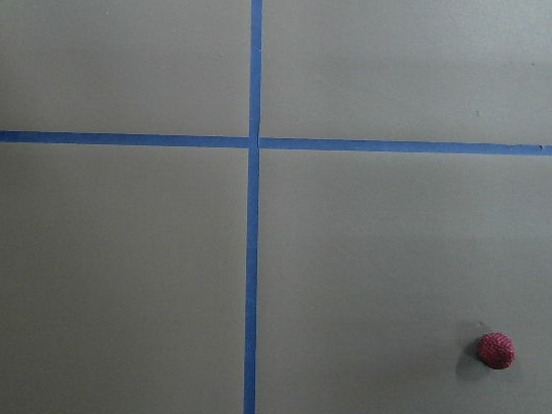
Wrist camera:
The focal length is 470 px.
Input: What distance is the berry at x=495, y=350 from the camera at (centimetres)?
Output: Looks like 39.4 centimetres.
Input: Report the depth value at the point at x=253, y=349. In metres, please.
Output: About 0.409 metres from the camera.
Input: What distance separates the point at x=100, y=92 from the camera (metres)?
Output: Its depth is about 0.412 metres.
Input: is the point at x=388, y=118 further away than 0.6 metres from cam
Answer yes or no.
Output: No.
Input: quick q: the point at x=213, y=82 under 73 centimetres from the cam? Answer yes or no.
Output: Yes.
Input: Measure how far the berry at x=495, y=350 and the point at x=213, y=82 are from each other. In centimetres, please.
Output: roughly 33.4 centimetres
